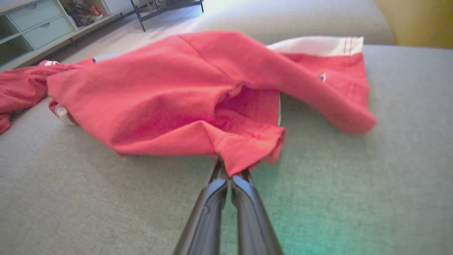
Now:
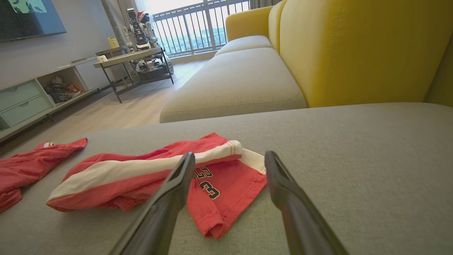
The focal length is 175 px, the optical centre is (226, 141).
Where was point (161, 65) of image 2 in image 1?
out of view
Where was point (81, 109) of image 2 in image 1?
[104, 36]
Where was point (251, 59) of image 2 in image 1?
out of view
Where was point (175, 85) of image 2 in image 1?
[206, 13]
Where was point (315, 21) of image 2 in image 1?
out of view
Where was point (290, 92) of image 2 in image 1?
[378, 23]
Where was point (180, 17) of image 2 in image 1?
out of view
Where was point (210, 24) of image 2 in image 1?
out of view
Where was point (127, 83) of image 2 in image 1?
[152, 9]
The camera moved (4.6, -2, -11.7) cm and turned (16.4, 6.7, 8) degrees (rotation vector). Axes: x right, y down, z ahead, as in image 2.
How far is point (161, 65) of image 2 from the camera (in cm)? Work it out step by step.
Match in image 1: out of view, so can't triangulate
Depth by eye ≈ 288.4 cm
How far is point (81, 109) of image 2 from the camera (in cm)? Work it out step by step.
Match in image 1: (104, 36)
Lens distortion: small
Corrected for the turn = (104, 36) rotated by (-16.4, -6.7, -8) degrees = (77, 107)
Parallax in x = 77 - 81 = -4 px, too small to triangulate
Depth by eye ≈ 215.8 cm
